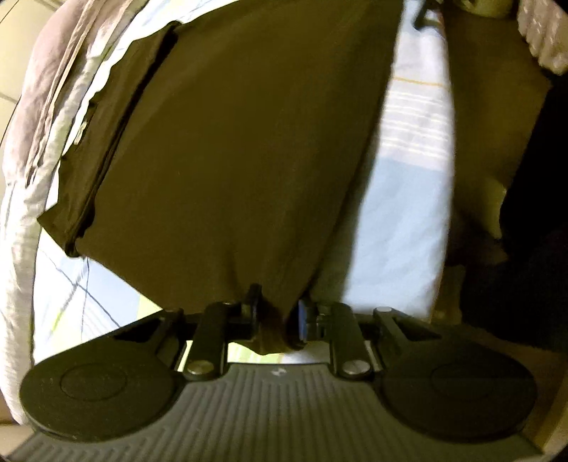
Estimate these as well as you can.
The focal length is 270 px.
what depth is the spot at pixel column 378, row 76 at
About 16.4 cm.
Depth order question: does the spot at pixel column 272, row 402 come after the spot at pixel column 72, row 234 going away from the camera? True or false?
False.
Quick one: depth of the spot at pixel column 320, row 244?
About 15.8 cm.
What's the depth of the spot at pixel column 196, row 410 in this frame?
About 4.8 cm.
